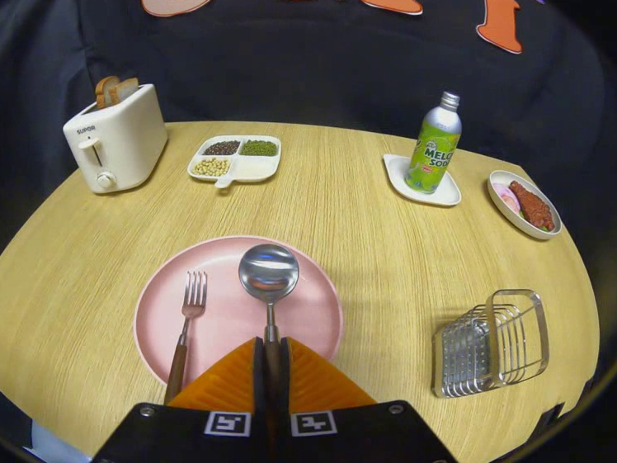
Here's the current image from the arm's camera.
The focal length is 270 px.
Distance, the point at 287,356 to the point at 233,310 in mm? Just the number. 162
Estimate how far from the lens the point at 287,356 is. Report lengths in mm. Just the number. 115
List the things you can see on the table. Toaster, divided dish of beans, green bottle, small white dish, bowl of food, wire rack, pink plate, fork, spoon
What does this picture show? A gripper with orange fingers reaches over a round wooden table set with a pink plate, cutlery, a toaster, a drink bottle, some food and a wire rack.
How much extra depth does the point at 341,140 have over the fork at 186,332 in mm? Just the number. 346
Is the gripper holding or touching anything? Yes, its fingers are around the handle of a metal spoon.
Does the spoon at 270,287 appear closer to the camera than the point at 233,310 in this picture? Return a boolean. true
